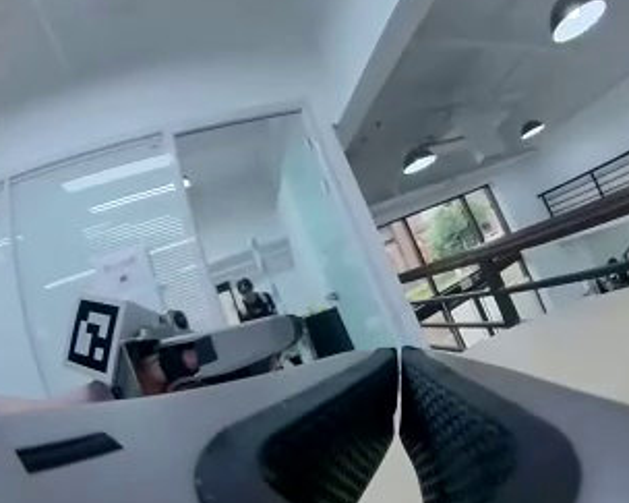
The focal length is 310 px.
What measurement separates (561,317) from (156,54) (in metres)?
2.903

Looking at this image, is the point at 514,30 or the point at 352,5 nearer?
the point at 352,5

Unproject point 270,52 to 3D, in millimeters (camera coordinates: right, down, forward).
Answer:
(-421, -1529, 2204)

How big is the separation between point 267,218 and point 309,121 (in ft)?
8.751

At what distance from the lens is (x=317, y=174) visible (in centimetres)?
224.7

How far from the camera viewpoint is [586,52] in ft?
11.916

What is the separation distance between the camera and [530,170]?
20.217ft

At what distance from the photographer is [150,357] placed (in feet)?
0.826

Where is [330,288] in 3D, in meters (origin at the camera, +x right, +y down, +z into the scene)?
(0.139, 0.347, 2.962)

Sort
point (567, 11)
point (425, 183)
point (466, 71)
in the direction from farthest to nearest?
point (425, 183)
point (466, 71)
point (567, 11)

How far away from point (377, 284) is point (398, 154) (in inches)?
156.38

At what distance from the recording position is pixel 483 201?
616.3 cm

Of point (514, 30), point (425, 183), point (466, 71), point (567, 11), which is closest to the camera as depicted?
point (567, 11)

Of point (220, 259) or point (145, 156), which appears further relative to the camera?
point (220, 259)

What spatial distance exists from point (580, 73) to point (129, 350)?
7323 mm

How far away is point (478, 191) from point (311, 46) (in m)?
5.406

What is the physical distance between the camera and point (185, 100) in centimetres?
206.9

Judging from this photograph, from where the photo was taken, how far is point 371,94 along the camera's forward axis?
188.9 centimetres

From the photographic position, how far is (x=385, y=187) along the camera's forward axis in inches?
217.02

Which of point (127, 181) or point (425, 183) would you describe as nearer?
point (127, 181)

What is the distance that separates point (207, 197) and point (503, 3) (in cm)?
500.8

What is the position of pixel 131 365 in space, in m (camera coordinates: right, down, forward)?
(-0.147, 0.092, 0.245)

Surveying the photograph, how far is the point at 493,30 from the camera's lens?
10.795 feet
